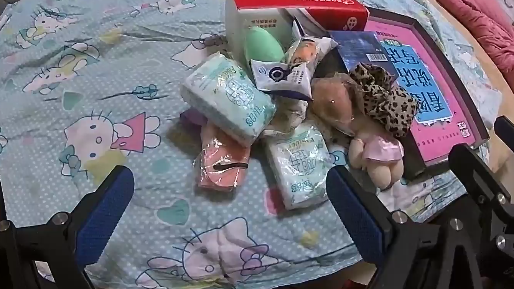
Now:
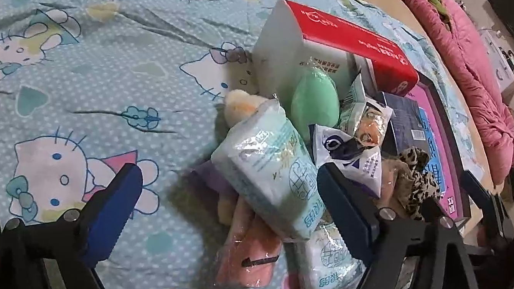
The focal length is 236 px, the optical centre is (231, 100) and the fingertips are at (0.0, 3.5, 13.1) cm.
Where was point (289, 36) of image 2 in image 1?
[232, 12]
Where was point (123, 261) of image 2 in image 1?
[136, 183]
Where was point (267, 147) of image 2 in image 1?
[208, 75]
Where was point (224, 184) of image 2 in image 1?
[201, 116]
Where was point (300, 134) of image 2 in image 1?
[246, 71]
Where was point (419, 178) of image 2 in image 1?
[377, 89]
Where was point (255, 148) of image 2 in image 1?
[200, 77]
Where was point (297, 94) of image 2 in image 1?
[245, 48]
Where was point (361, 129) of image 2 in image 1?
[294, 56]
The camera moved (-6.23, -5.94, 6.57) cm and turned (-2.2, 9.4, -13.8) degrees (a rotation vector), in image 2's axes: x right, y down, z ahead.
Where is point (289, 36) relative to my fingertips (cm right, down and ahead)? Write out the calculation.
In image 1: (232, 12)
Lens distortion: small
Without the rotation = (232, 12) rotated by (2.2, -9.4, 13.8) degrees = (216, -1)
Parallax in x = 216 - 289 = -73 px
Pixels from centre = 216 - 231 = -15 px
Depth = (focal length × move right - pixels from centre × move ahead) / parallax = (236 × (-6.23) - (-15) × 6.57) / (-73) = (-1470.28 - (-98.55)) / (-73) = -1371.73 / (-73) = 18.8 cm
Right of the camera ≈ 4.8 cm
Down from the camera ≈ -5.3 cm
Offset = (right, down, depth) - fingertips = (4.8, -5.3, 18.8) - (0.0, 3.5, 13.1) = (4.8, -8.8, 5.7) cm
Would closing now pinch that exact spot? no
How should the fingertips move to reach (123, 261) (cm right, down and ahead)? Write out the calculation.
In image 1: (136, 183)
Lens distortion: too large to triangulate
Depth by eye ≈ 11.1 cm
Right of the camera ≈ -6.8 cm
Down from the camera ≈ 10.1 cm
Offset = (right, down, depth) - fingertips = (-6.8, 10.1, 11.1) - (0.0, 3.5, 13.1) = (-6.8, 6.6, -2.0) cm
Would closing now pinch that exact spot? no
